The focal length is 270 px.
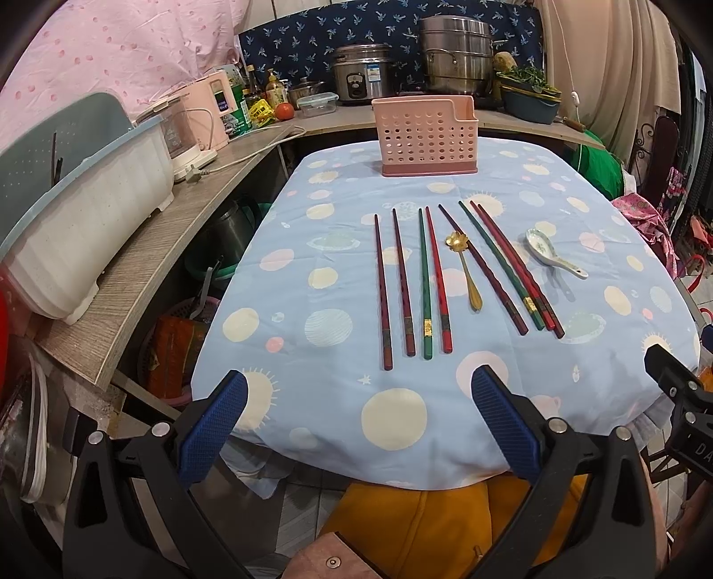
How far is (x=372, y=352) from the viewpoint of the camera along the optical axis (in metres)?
0.24

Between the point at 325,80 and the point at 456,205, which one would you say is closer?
the point at 456,205

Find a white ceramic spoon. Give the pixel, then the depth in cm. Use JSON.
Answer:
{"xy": [548, 252], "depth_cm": 28.7}

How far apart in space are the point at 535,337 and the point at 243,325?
0.31 metres

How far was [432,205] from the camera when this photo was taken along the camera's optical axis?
390 millimetres

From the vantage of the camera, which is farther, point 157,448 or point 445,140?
point 445,140

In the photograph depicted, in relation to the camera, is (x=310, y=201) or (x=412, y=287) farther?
(x=310, y=201)

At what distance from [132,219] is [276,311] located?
0.32m

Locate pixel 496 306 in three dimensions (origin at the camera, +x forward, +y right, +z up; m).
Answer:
(0.253, 0.142, -0.018)

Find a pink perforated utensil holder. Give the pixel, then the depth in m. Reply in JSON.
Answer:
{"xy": [426, 136], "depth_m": 0.412}

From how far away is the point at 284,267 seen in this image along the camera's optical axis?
34.4cm

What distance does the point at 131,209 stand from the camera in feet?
1.05

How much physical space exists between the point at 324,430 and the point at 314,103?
977mm

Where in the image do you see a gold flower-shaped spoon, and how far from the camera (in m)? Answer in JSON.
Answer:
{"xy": [464, 267], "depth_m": 0.296}

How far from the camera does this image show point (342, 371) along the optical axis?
23.5 cm

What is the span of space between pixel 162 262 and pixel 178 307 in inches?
14.66

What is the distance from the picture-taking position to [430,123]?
393mm

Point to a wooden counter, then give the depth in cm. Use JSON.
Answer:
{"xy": [147, 250], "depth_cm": 32.0}

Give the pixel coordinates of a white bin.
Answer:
(89, 223)

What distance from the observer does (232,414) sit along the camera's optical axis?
9.1 centimetres

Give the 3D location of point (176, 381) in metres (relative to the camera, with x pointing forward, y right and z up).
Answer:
(0.417, -0.344, -0.177)

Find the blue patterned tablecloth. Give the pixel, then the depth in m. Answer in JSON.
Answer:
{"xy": [334, 401], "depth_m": 0.217}

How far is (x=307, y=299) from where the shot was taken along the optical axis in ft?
0.98
